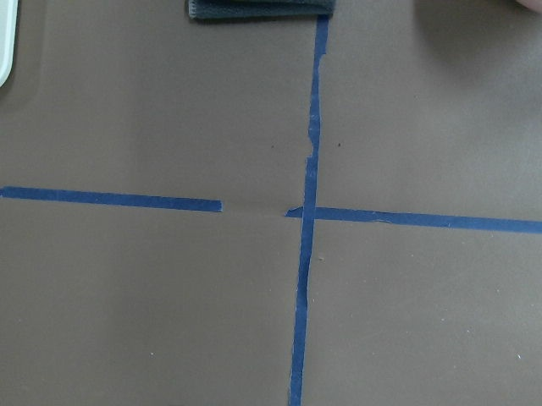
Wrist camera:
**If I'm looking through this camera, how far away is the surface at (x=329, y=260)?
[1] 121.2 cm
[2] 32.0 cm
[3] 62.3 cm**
[2]

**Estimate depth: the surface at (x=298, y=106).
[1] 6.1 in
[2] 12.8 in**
[2]

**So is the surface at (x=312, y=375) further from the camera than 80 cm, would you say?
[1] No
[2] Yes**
[1]

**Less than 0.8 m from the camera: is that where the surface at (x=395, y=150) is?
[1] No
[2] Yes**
[2]

